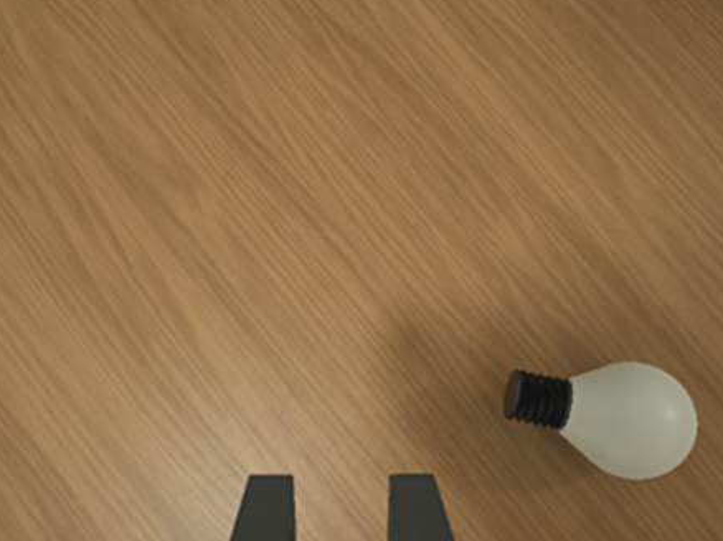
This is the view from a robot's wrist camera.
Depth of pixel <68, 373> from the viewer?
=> 22.8 centimetres
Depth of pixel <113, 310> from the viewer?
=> 23.0 centimetres
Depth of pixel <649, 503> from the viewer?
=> 22.0 centimetres
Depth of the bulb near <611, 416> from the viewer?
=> 19.3 centimetres
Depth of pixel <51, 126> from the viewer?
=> 24.0 centimetres
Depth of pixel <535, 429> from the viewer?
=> 22.4 centimetres
